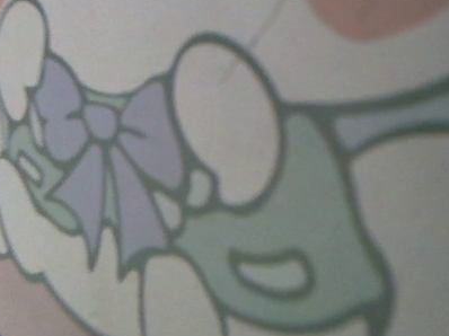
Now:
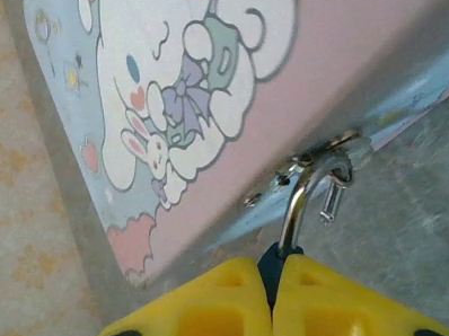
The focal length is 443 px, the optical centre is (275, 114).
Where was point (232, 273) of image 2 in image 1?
moved
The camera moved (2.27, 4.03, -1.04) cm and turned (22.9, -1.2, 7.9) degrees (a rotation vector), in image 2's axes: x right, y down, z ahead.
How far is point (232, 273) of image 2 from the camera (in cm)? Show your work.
Match in image 1: it moved, so can't triangulate
Depth by eye: about 8.2 cm
